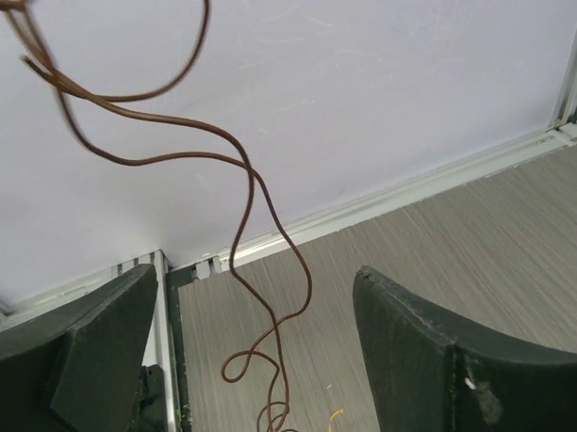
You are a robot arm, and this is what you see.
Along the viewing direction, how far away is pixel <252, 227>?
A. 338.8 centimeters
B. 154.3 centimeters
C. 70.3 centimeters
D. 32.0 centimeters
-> C
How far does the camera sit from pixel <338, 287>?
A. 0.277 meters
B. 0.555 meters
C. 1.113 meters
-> B
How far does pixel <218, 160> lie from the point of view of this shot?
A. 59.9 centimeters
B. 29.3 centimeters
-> A
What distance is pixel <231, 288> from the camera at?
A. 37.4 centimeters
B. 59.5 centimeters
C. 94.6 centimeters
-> B
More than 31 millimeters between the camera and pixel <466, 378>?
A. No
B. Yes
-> B
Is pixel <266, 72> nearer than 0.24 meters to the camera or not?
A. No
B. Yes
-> A
